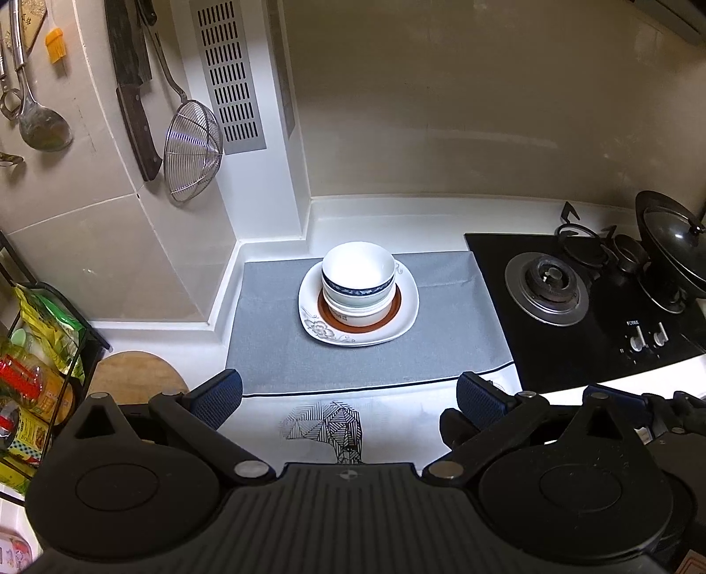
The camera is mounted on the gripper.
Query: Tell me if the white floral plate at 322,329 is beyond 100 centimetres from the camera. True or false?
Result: False
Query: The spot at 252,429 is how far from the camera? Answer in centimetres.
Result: 45.6 centimetres
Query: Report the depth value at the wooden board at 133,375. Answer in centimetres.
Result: 50.6 centimetres
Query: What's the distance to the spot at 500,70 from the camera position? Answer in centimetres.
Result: 49.5 centimetres
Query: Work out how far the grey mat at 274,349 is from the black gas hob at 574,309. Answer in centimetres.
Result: 58.3 centimetres
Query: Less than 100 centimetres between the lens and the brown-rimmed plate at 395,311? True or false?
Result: True
